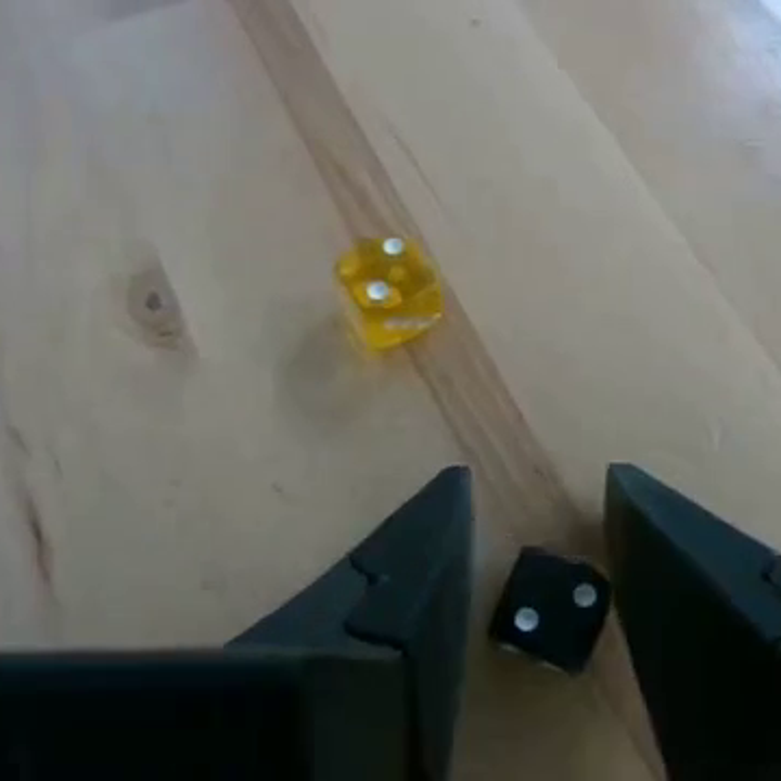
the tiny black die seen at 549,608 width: 1.4 cm
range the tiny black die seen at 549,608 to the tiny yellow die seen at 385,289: 5.5 cm
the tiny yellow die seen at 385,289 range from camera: 11.3 cm
